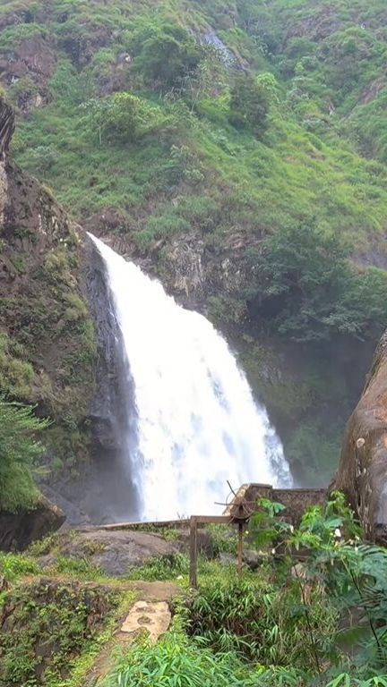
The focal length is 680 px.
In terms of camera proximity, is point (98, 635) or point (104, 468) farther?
point (104, 468)

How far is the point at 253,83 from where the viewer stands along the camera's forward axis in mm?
39625

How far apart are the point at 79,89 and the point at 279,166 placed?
12.2 meters

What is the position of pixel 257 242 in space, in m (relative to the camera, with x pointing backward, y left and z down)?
(-30.38, -2.87, -4.52)

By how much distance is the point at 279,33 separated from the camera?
60.2 m

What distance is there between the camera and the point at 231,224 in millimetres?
30688

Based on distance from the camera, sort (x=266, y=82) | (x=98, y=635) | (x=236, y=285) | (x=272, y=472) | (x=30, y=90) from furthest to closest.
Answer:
(x=266, y=82) > (x=30, y=90) > (x=236, y=285) > (x=272, y=472) > (x=98, y=635)

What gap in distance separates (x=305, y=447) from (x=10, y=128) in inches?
634

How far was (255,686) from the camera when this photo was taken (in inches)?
166

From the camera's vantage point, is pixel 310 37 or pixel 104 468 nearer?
pixel 104 468

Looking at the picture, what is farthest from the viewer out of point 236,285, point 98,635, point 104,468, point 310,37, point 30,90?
point 310,37

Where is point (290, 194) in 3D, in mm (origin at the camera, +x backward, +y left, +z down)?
(-35562, -5103, -7830)

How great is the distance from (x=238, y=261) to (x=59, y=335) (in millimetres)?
12228

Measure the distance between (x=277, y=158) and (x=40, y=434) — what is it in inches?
1050

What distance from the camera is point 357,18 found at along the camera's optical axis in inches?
2357

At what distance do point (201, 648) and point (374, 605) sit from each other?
8.58 ft

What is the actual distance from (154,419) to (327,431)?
11.2 m

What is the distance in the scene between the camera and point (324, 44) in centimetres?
5659

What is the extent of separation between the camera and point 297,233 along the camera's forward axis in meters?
29.4

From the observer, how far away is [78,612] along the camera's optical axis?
20.9ft

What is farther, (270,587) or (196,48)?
(196,48)

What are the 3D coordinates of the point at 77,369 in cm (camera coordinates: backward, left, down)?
(-1945, 333, 76)

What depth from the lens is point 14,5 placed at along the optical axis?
141 feet
